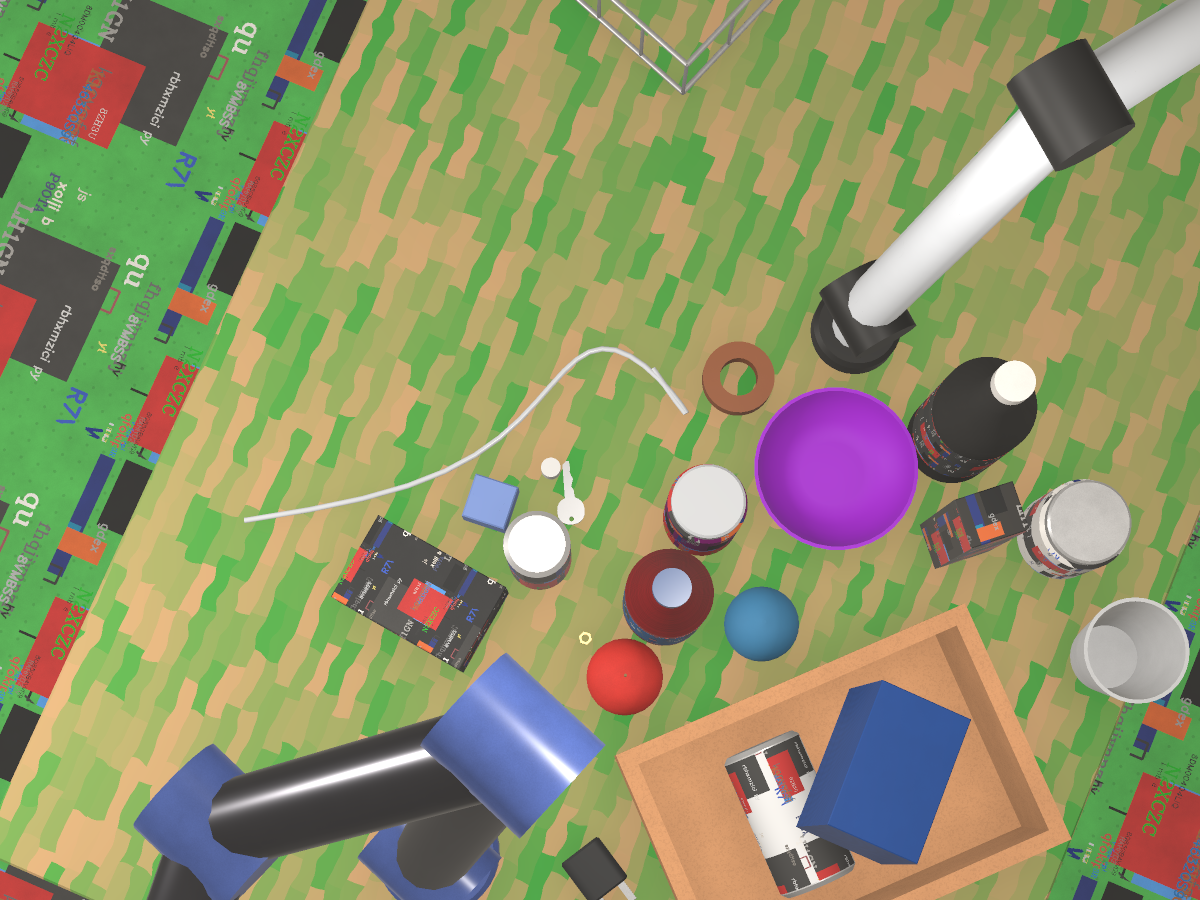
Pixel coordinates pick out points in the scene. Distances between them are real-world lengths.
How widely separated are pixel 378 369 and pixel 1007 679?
1.937ft

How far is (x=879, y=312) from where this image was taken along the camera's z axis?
6.052 feet

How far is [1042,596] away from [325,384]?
2.070 feet

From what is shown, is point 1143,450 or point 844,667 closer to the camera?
point 844,667

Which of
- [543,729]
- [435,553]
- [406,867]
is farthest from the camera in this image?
[435,553]

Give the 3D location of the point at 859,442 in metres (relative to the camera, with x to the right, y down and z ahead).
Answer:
(0.219, -0.006, 1.991)

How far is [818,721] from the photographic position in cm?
196.1

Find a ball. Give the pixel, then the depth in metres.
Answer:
(761, 624), 1.913 metres

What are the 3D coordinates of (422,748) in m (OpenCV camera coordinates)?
(-0.108, 0.181, 1.429)

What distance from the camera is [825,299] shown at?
6.246ft

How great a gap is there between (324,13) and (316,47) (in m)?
0.042

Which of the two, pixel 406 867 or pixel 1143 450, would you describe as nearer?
pixel 406 867

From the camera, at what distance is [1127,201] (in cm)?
202.5

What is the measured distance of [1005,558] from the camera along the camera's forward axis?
6.507 ft

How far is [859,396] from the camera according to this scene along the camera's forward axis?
6.445 ft

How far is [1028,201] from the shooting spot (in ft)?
6.642

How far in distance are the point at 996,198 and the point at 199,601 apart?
0.780 meters

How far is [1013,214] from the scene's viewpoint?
79.64 inches
